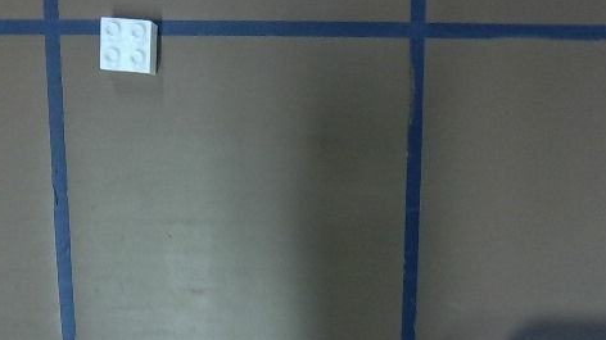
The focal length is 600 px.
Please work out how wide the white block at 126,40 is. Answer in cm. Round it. I'd say 3 centimetres.
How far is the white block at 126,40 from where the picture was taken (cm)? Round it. I'd estimate 38 centimetres.
